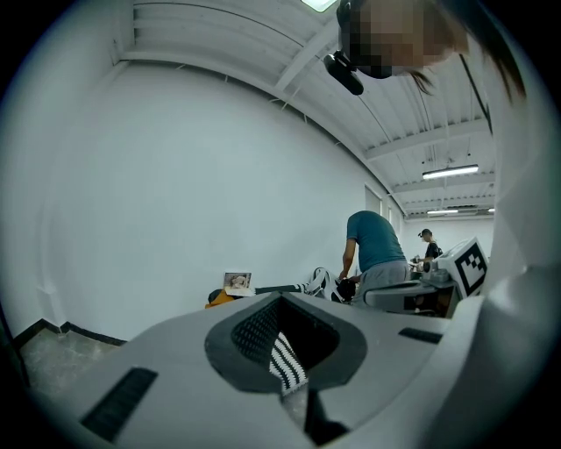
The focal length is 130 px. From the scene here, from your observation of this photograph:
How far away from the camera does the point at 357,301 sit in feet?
2.669

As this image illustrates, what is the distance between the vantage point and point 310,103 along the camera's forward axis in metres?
1.370

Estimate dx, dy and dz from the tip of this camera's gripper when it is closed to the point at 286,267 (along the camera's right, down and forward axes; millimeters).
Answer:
(49, 355, 1163)

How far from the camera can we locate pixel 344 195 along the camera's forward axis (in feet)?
6.166

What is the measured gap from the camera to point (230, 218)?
1024 mm

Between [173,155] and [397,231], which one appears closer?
[173,155]

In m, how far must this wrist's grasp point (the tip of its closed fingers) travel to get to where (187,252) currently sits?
1.010

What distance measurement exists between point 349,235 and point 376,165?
2345 millimetres

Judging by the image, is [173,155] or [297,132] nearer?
[173,155]

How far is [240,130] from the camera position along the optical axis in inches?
42.57

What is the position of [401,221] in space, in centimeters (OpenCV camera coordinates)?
(463.6, -16.7, 401.2)

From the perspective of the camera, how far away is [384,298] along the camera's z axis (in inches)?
5.88

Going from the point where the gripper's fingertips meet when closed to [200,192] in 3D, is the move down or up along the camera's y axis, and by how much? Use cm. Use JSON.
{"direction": "up", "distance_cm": 30.7}

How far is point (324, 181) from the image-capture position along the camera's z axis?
1654 millimetres

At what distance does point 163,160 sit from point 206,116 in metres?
0.565

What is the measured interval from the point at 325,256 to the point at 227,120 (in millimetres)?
1838

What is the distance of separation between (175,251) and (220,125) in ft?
3.702

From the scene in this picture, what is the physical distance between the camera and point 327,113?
1.486 metres

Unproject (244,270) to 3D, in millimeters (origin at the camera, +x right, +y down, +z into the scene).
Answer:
(-296, 376, 1059)

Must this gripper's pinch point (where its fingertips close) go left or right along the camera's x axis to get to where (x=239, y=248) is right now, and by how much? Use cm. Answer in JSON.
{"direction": "left", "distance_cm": 34.0}

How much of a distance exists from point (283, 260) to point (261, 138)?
1.247 metres

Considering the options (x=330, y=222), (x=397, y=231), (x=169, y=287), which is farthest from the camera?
(x=397, y=231)

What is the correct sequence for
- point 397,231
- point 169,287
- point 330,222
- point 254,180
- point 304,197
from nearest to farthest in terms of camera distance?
point 169,287 → point 254,180 → point 304,197 → point 330,222 → point 397,231

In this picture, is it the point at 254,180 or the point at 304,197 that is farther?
the point at 304,197

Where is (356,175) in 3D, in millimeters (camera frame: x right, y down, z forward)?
(1401, -925, 2167)

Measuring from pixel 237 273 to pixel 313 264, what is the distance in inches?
34.19

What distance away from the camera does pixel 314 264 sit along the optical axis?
147.6 centimetres
